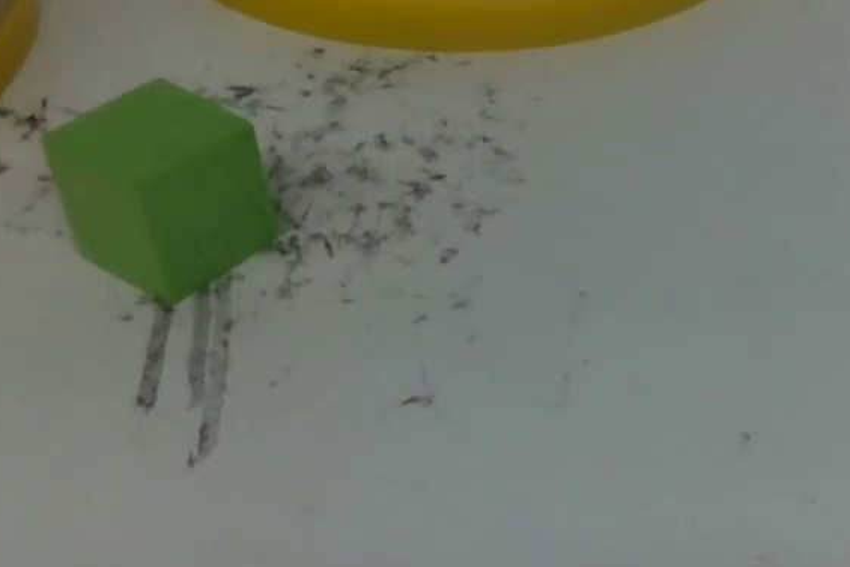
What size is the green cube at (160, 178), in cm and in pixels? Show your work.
Real span ≈ 4.3 cm
Endpoints: (120, 96), (213, 283)
Span in pixels = √((213 − 120)² + (283 − 96)²) = 209 px
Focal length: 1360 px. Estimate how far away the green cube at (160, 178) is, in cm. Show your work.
Distance = focal length × real span ÷ span in pixels = 1360 × 4.3 ÷ 209 = 28.0 cm
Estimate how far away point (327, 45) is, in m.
0.357
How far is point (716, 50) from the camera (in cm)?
36.1
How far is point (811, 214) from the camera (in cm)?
31.3
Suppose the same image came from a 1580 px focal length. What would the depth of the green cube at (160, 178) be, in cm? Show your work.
Distance = focal length × real span ÷ span in pixels = 1580 × 4.3 ÷ 209 = 32.5 cm
